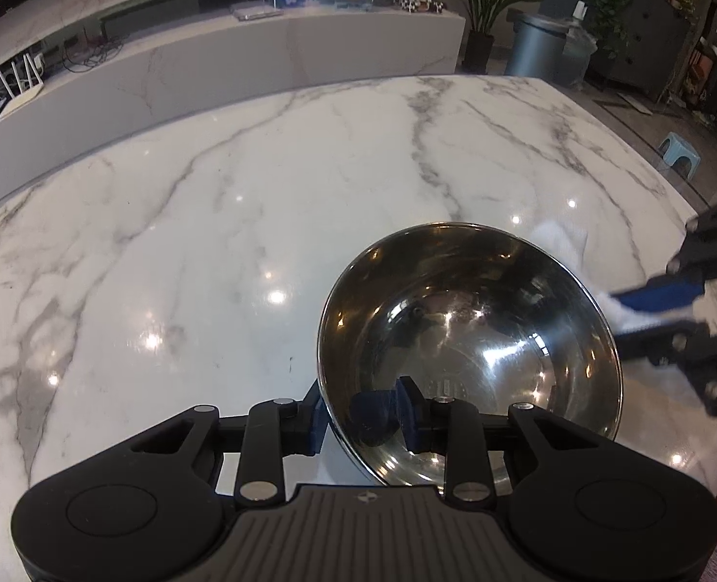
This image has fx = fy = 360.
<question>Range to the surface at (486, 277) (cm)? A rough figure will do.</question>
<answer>17 centimetres</answer>
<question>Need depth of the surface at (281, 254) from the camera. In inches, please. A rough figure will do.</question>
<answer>9 inches</answer>
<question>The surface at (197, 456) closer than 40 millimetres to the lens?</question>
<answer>no</answer>
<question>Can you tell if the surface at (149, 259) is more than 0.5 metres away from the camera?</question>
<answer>no</answer>
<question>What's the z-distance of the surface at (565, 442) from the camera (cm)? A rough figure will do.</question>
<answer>7 centimetres</answer>
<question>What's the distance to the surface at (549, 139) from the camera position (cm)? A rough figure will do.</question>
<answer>37 centimetres</answer>
